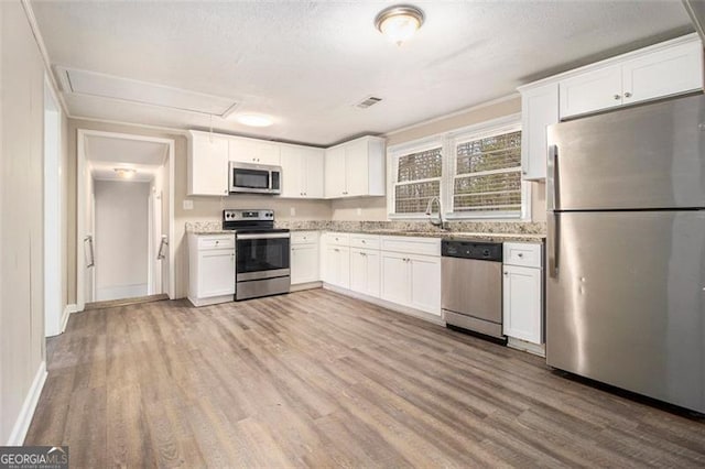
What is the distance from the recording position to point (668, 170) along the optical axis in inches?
76.3

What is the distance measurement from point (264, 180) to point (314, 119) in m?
1.27

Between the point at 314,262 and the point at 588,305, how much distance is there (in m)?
3.68

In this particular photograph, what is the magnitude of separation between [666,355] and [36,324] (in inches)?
148

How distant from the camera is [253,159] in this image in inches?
193

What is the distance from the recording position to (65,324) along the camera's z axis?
11.4 ft

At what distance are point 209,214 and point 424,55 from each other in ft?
11.8

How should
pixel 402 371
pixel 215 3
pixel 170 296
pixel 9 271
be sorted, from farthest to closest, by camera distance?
pixel 170 296, pixel 402 371, pixel 215 3, pixel 9 271

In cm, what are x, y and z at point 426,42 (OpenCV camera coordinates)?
(51, -133, 238)

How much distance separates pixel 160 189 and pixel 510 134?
17.5ft

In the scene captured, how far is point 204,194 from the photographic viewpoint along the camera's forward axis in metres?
4.55

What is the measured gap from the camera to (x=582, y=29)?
2.24 m

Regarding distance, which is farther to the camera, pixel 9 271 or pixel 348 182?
pixel 348 182

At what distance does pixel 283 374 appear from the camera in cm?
238

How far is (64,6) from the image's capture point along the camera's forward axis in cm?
198

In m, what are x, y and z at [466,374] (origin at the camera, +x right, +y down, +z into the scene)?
(0.79, 0.97, 2.38)

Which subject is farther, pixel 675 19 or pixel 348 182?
pixel 348 182

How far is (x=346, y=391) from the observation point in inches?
84.7

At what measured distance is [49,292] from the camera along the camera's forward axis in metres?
3.22

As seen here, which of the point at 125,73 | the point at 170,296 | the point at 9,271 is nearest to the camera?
the point at 9,271

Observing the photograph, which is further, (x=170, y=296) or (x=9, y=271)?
(x=170, y=296)

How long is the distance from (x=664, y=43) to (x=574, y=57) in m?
0.53

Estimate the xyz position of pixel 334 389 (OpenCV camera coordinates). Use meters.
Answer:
(-0.12, 0.98, 2.18)
